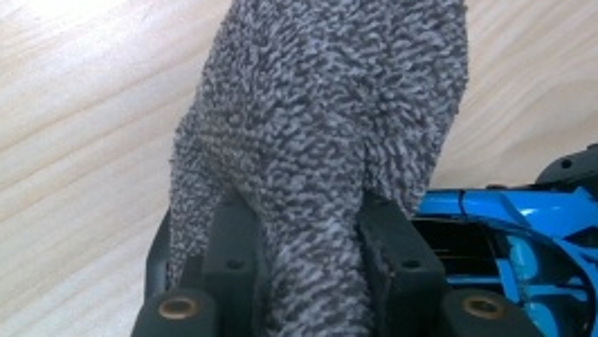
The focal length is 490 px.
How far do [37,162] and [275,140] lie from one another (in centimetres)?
11.8

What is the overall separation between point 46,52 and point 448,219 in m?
0.16

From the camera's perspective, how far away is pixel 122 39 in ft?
0.63

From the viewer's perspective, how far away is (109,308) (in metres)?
0.14

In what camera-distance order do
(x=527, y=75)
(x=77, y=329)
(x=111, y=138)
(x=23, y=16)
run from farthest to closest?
(x=527, y=75) → (x=23, y=16) → (x=111, y=138) → (x=77, y=329)

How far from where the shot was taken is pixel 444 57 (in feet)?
0.30

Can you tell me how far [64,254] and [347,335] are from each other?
11.4 centimetres

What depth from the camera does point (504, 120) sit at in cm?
20.0

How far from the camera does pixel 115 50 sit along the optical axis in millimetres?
188

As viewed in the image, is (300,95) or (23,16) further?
(23,16)

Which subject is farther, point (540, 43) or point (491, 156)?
point (540, 43)

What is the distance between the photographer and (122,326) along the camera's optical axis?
0.14m

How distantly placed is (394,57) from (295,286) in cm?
4.4

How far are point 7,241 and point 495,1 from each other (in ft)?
0.73

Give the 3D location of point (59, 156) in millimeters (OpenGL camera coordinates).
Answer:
(-83, 4, -163)

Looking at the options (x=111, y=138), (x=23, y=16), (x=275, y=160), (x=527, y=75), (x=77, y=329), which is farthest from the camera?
(x=527, y=75)

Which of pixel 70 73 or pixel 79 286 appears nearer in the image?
pixel 79 286

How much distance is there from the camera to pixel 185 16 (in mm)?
202

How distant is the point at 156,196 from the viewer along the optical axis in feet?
0.53

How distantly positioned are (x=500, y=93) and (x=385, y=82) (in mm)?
136

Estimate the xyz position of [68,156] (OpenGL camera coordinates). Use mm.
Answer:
(-80, 4, -163)

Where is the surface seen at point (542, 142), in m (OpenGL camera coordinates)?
(0.093, 0.010, -0.197)

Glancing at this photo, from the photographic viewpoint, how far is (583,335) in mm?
131
